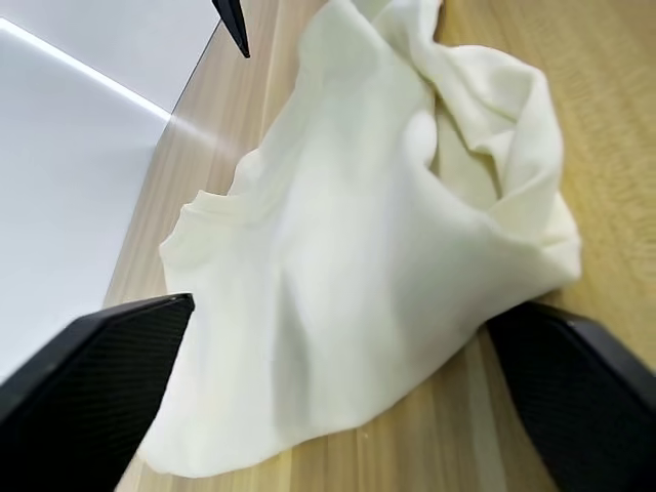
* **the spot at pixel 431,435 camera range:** 3.7 inches
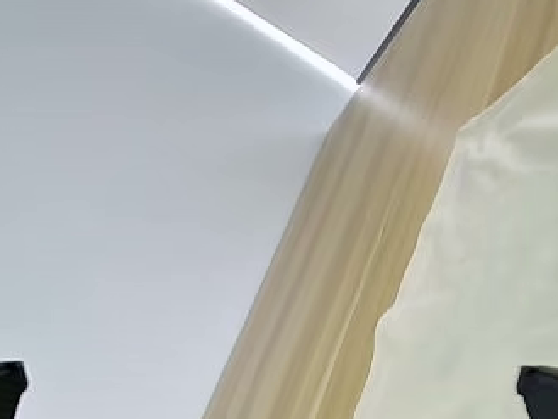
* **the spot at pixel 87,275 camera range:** 28.6 inches
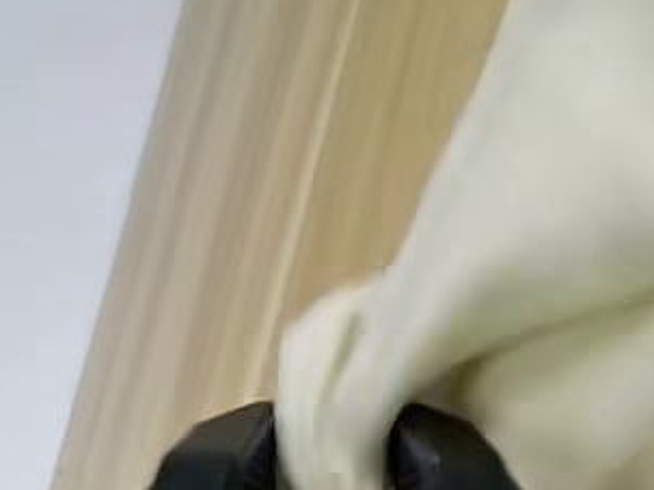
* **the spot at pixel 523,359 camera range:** 3.7 inches
